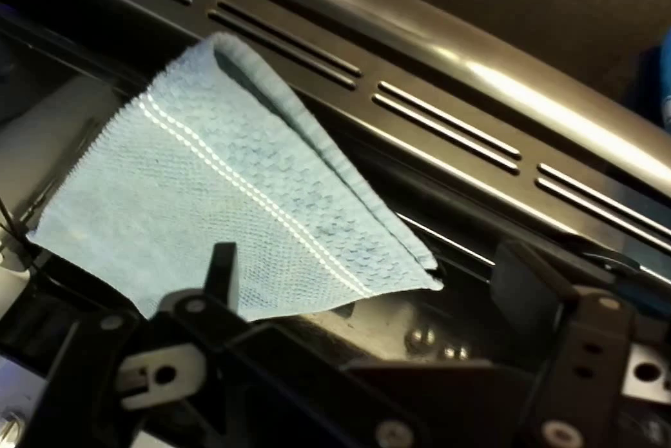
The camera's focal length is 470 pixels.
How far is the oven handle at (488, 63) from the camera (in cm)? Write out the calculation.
Real size ≈ 2.8 cm
Opposite edges: (475, 88), (501, 40)
Size in pixels = √((501 − 475)² + (88 − 40)²) = 55 px
Depth = focal length × real size / size in pixels = 470 × 2.8 / 55 = 23.9 cm
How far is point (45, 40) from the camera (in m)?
0.27
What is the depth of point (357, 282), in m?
0.33
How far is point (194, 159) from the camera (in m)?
0.29
